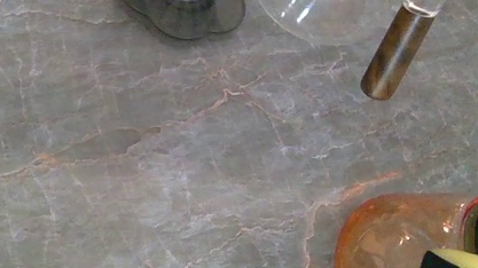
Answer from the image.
The brown handle: how wide? -> 0.021 m
How long is the brown handle at its longest point? -> 0.059 m
Checking: how far is the brown handle from my camera right now? -> 0.273 m
